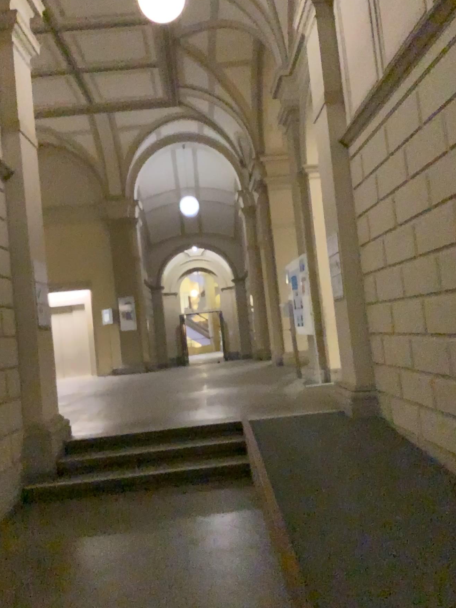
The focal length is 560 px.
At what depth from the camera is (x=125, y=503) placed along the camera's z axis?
447 cm

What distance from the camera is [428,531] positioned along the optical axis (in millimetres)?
2927

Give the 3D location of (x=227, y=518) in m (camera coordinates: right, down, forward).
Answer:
(-0.01, 1.47, 3.86)

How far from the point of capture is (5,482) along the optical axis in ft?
14.6

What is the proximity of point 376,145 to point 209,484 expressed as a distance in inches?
126

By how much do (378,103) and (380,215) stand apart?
3.03 ft

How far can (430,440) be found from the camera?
4097mm

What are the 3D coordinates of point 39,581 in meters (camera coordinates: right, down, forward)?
(-1.08, 1.58, 3.20)

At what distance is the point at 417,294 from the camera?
4.18 metres

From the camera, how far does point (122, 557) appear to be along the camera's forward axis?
11.1 feet

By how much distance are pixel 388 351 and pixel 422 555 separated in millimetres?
2476

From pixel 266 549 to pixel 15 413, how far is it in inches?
103

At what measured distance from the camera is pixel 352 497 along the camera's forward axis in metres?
3.44

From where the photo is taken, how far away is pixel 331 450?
4.34m

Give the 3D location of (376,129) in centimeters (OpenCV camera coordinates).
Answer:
(126, -148, 471)

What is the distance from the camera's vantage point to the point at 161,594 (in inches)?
114

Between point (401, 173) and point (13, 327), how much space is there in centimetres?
352
